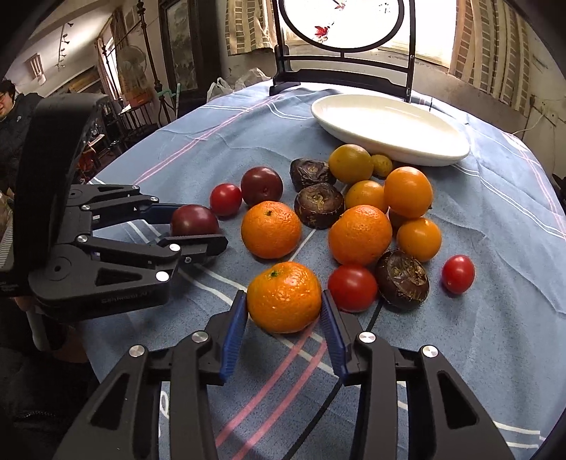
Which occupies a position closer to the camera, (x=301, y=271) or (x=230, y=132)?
(x=301, y=271)

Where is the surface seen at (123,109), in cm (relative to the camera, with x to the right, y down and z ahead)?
(-226.1, -185.0, 200.4)

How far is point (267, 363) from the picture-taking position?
0.114 meters

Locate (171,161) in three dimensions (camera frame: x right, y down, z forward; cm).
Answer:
(-17.6, -12.4, 29.0)

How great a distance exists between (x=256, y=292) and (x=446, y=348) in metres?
0.132

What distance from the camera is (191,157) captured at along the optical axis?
279 millimetres

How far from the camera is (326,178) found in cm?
19.6

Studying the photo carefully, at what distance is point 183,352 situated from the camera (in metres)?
0.064

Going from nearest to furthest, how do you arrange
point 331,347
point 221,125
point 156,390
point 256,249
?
point 156,390
point 331,347
point 256,249
point 221,125

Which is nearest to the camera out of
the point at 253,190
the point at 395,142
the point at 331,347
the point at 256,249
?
the point at 331,347

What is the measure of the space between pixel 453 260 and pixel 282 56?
61.8 cm

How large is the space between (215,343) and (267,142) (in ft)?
0.899

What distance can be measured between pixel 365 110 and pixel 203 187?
0.327m

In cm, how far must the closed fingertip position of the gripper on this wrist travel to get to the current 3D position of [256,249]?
4.3

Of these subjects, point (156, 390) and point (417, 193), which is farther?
point (417, 193)

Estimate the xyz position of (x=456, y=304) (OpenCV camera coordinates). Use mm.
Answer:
(130, 48, 121)

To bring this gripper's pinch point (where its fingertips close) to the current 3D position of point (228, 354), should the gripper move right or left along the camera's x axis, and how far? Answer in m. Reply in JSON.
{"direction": "left", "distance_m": 0.022}

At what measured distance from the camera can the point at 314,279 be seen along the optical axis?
117mm

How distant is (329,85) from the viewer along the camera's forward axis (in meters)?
0.497

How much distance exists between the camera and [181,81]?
1298 millimetres

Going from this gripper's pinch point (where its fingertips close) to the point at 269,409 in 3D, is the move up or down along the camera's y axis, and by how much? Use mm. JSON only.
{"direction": "down", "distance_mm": 56}

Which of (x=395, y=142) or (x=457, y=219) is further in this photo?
(x=395, y=142)

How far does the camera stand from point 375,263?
13.4 cm

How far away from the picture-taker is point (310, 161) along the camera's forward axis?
0.208 metres

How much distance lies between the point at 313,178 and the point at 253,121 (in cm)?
21.3

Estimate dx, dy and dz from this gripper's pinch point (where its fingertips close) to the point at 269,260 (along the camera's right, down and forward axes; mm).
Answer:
(-13, -22, 33)

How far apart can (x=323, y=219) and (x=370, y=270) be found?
57mm
